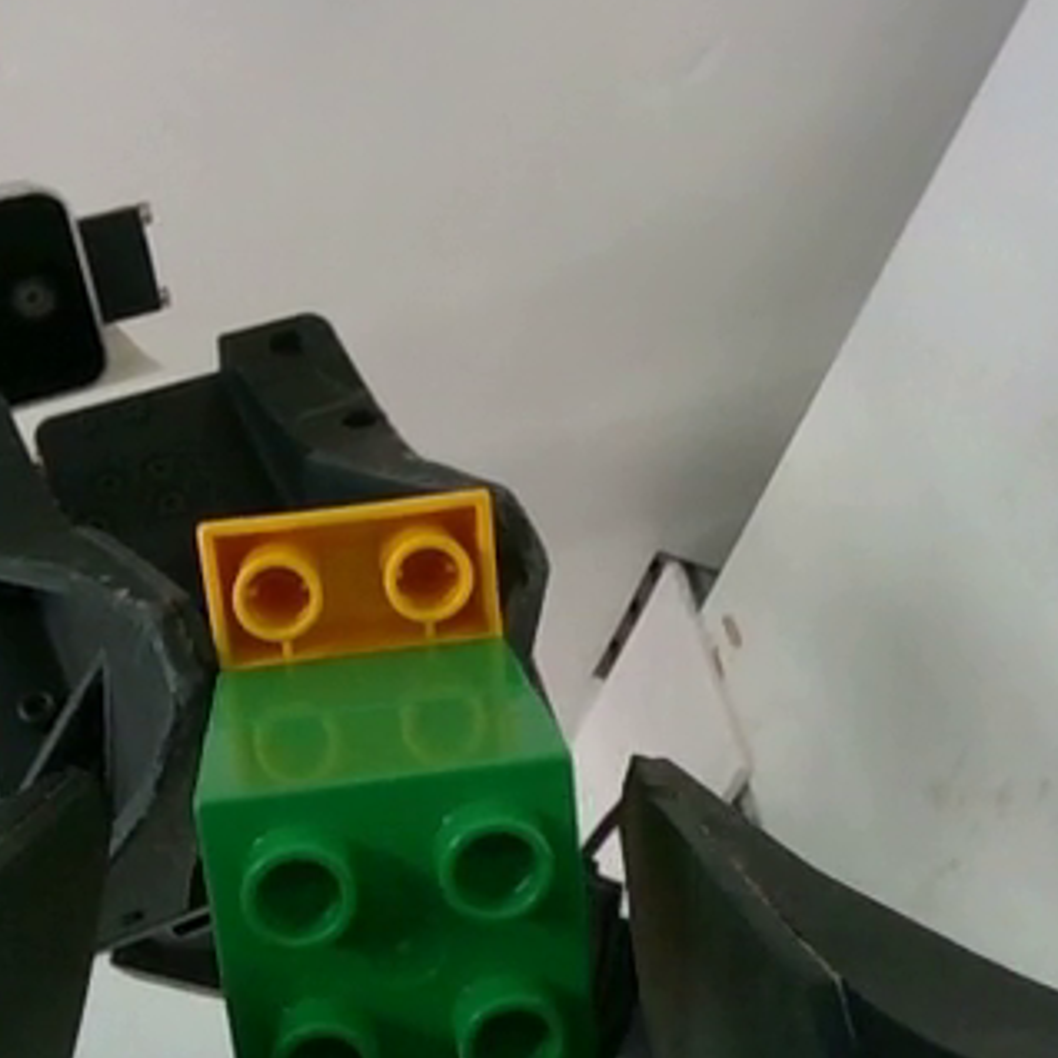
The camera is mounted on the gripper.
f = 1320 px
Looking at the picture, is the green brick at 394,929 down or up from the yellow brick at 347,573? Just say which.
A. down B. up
A. down
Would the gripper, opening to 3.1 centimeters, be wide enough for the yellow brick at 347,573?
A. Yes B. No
A. Yes
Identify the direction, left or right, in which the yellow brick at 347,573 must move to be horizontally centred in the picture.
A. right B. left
A. right
